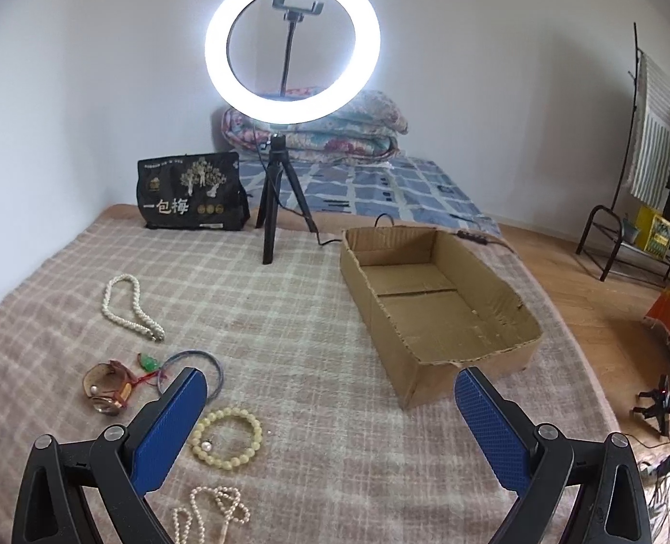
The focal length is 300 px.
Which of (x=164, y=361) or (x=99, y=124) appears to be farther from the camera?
(x=99, y=124)

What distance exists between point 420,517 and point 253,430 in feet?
0.506

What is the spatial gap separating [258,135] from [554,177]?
1.745 meters

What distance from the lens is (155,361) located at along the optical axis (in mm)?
263

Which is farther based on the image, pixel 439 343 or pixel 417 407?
pixel 439 343

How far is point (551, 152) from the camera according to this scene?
1.364 metres

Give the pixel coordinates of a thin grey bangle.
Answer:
(215, 368)

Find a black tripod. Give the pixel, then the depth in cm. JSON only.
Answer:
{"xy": [271, 200], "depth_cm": 44.6}

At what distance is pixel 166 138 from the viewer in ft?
2.553

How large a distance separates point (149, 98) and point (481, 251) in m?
0.959

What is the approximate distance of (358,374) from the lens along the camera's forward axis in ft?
0.912

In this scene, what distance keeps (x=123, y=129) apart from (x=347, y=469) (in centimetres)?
87.2

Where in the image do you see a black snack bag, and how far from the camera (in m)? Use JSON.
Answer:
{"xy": [189, 193], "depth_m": 0.503}

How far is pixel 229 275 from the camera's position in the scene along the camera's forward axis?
0.412m

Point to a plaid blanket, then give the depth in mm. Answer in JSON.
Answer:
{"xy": [317, 310], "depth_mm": 358}

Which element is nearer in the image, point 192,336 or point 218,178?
point 192,336

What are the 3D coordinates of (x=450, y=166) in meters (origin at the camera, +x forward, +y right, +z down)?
(1.554, 0.671, -0.616)

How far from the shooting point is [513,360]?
240mm

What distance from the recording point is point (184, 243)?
0.486m

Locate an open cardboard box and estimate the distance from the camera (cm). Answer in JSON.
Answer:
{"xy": [438, 310], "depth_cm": 36.7}

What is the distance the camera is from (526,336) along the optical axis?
0.276 m

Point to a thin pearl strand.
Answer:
[209, 517]

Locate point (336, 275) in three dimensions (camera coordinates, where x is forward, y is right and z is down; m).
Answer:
(0.429, 0.002, 0.006)
